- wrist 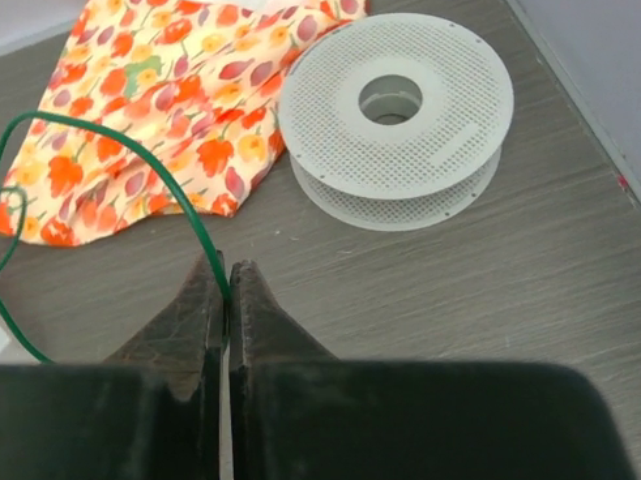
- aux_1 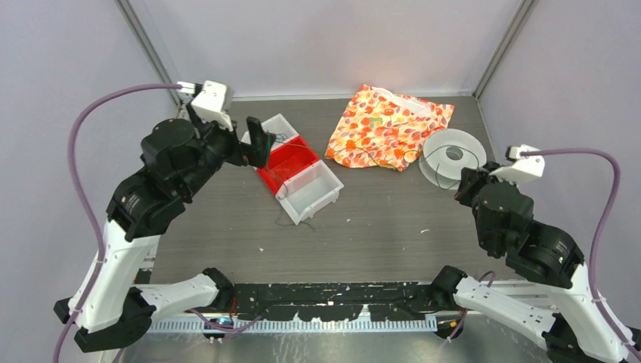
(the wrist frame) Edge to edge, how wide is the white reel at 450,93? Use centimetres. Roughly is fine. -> The white reel at 450,93: about 19 centimetres.
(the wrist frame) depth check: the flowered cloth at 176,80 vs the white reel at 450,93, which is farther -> That would be the flowered cloth.
